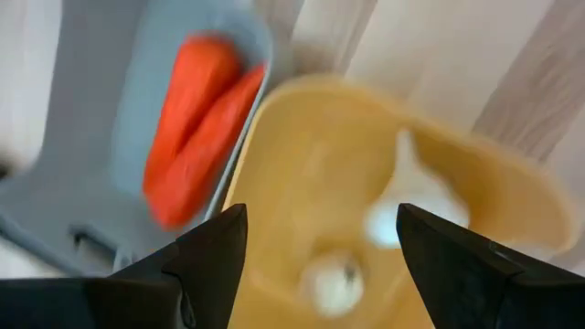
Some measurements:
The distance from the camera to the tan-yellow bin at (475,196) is 18.1 cm.
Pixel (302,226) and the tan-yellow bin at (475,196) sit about 12.3 cm from each other.
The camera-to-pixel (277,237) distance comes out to 24.4 cm.
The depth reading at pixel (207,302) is 7.1 cm.
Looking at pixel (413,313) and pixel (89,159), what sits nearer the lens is pixel (413,313).
